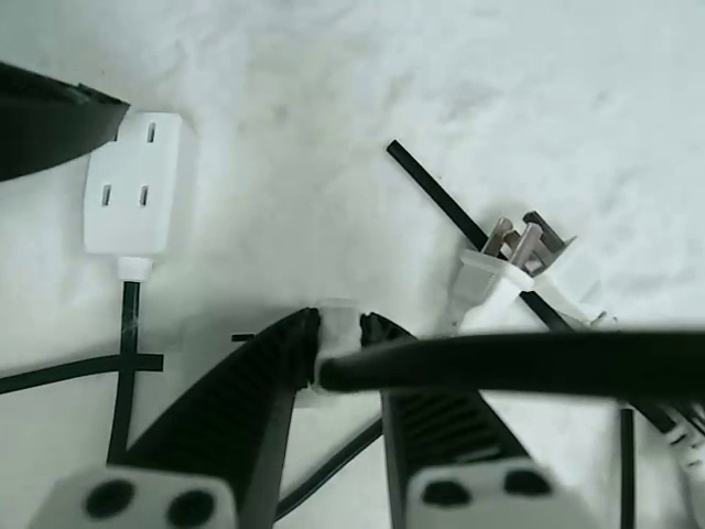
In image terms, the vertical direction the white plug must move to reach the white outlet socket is up.
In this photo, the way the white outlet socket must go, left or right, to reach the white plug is right.
